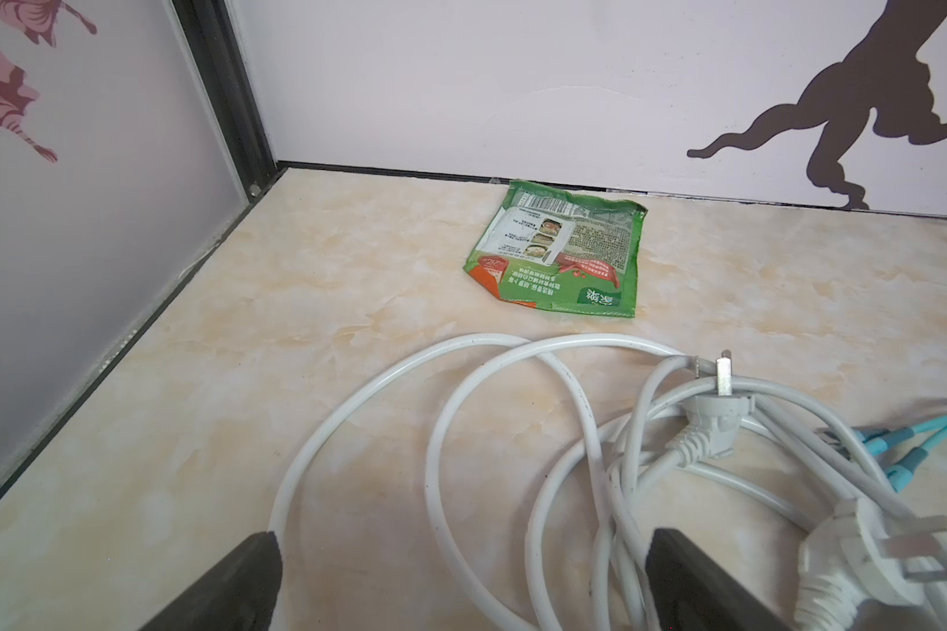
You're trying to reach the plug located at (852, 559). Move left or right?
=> Right.
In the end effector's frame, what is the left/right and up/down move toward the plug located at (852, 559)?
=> Right by 149mm, down by 51mm.
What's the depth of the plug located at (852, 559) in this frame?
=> 148mm.
